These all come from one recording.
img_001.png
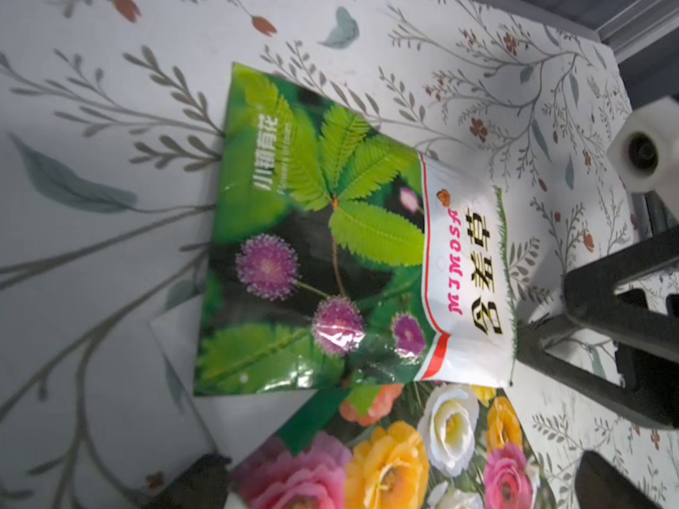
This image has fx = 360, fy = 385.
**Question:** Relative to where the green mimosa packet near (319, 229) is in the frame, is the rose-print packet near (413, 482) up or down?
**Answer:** Down.

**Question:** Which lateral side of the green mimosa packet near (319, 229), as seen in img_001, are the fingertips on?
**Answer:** Right.

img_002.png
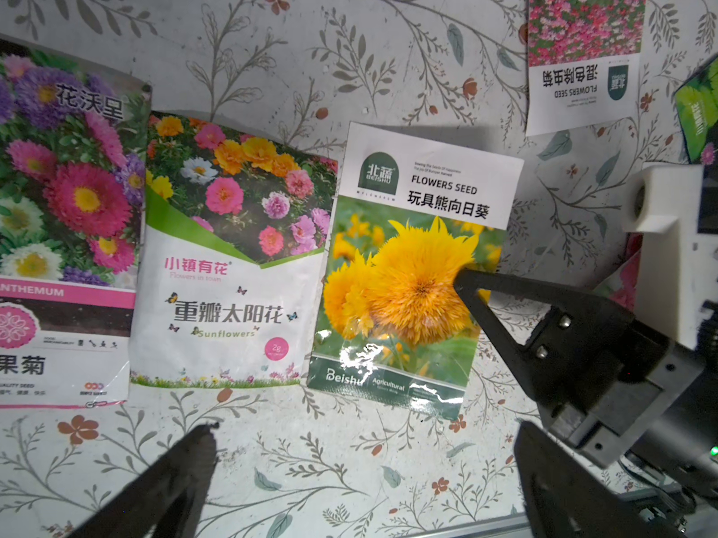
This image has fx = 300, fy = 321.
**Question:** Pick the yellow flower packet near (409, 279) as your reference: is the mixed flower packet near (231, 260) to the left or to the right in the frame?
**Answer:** Left.

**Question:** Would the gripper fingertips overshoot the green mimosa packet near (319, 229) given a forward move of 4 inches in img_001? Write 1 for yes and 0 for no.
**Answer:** 1

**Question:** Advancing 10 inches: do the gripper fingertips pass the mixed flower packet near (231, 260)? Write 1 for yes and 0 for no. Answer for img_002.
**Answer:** 1

